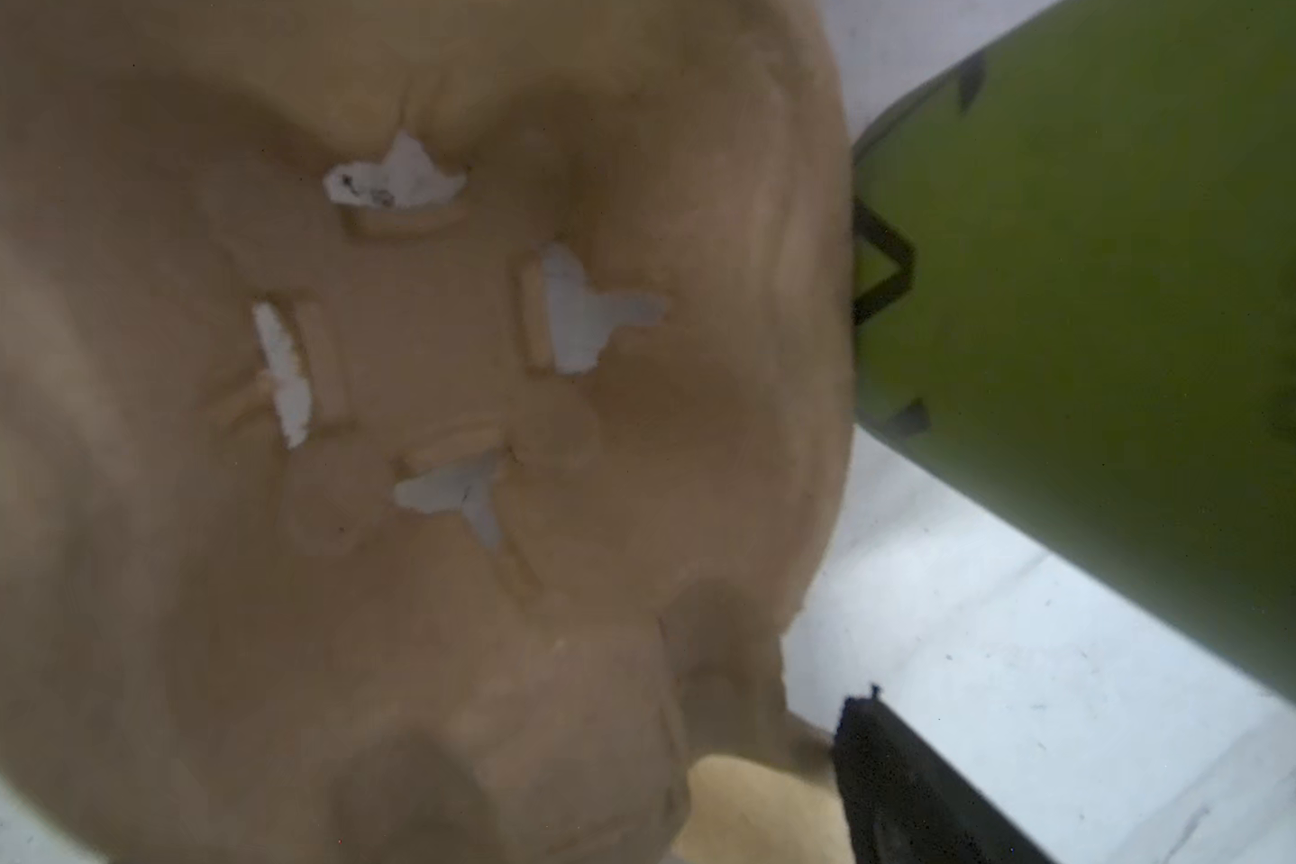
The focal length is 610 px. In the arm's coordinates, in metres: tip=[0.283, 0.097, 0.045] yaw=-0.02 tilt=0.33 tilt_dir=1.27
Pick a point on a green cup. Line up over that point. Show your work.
Green cup: pixel (1170, 286)
Where the gripper would land: (576, 738)
Error right in the image ≈ 0.038 m
Error up in the image ≈ 0.065 m
Image right, in the arm's axes = (cos(yaw), sin(yaw)) = (cos(-0.02), sin(-0.02)) = (1.000, -0.020)
Image up, in the arm's axes = (-sin(yaw), cos(yaw)) = (0.020, 1.000)
Move = error right × image right + error up × image up = 0.038 × (1.000, -0.020) + 0.065 × (0.020, 1.000) = (0.039, 0.064) m
Target = tip + move = (0.283, 0.097) + (0.039, 0.064) = (0.322, 0.161) m
Distance to move = √(0.039² + 0.064²) = 0.075 m
Lined up before the move (within 0.02 m)? 0.075 ≥ 0.02, so no
